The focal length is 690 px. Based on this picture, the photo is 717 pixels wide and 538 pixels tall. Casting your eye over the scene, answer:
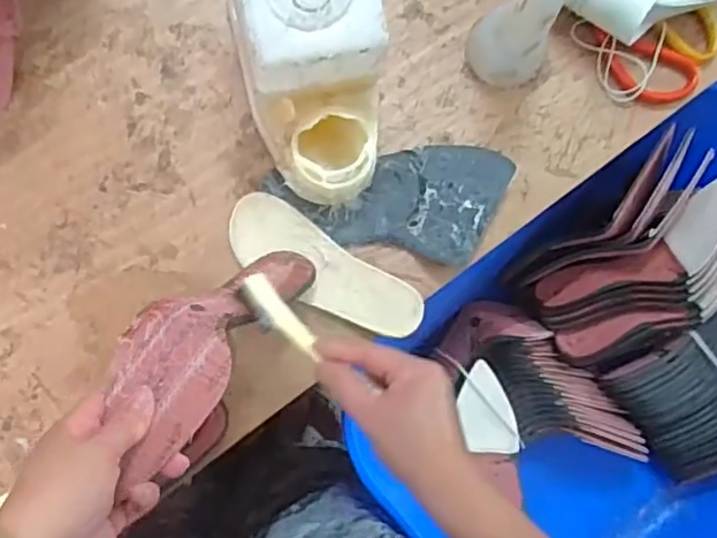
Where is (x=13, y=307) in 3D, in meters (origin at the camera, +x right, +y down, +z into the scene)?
(-0.296, 0.032, 0.575)

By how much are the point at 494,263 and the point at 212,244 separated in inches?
14.69

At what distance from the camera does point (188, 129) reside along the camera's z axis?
1.991ft

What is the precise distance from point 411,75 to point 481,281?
0.294m

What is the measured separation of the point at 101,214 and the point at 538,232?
1.676 ft

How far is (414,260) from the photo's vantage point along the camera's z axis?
0.625 meters

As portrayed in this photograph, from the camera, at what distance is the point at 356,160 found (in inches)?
22.63

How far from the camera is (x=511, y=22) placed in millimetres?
571

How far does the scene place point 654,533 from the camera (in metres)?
0.891

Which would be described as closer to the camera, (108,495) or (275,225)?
(108,495)

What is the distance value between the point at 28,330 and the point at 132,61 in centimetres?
25.3

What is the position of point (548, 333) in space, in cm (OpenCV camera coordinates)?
(21.6, 7.4, 80.5)

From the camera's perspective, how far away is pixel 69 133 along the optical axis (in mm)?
590

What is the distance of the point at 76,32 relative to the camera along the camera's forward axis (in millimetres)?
604

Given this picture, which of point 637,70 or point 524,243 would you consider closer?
point 637,70

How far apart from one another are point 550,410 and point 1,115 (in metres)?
0.652

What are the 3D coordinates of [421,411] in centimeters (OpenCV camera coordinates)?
(4.0, 9.3, 45.2)

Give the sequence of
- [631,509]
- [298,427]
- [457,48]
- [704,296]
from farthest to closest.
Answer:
1. [298,427]
2. [631,509]
3. [704,296]
4. [457,48]

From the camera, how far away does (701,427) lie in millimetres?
850

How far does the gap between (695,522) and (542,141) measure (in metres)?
0.547

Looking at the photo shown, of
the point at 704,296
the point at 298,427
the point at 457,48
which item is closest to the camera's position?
the point at 457,48

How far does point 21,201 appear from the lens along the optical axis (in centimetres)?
58.2

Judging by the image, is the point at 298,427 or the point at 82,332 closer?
the point at 82,332
